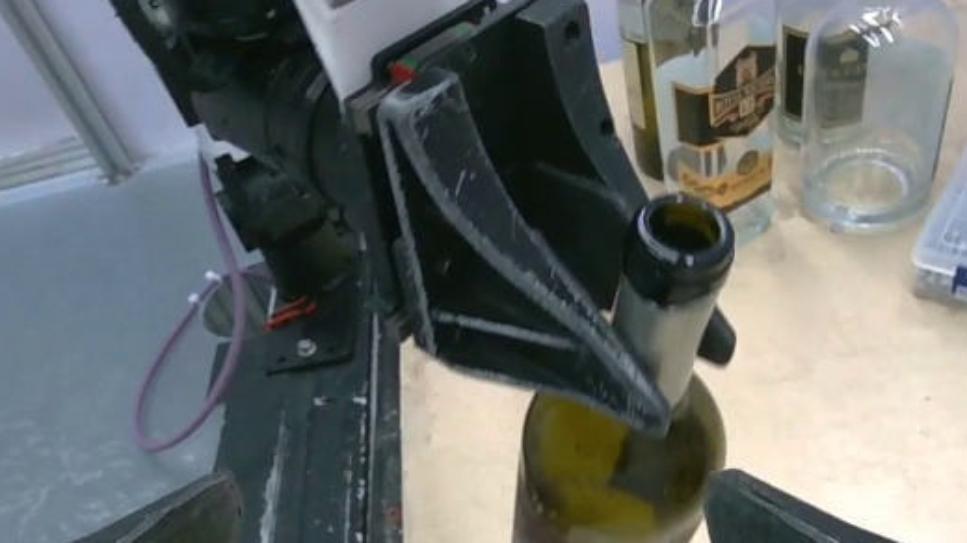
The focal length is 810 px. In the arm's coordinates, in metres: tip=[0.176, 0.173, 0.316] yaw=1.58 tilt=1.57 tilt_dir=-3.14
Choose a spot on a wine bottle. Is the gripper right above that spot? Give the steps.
Wine bottle: at (610, 491)
Where the gripper would land: below the picture
Gap right in the picture ≈ 0.022 m
Gap up in the picture ≈ 0.075 m
Picture right, in the arm's axes = (cos(yaw), sin(yaw)) = (cos(1.58), sin(1.58)) = (-0.009, 1.000)
Picture up, in the arm's axes = (-sin(yaw), cos(yaw)) = (-1.000, -0.009)
Move = gap right × picture right + gap up × picture up = 0.022 × (-0.009, 1.000) + 0.075 × (-1.000, -0.009) = (-0.075, 0.021) m
Goal = tip + move = (0.176, 0.173) + (-0.075, 0.021) = (0.101, 0.194) m
Length of the move = √((-0.075)² + 0.021²) = 0.078 m
Lined up (within 0.02 m)? 0.078 ≥ 0.02, so no
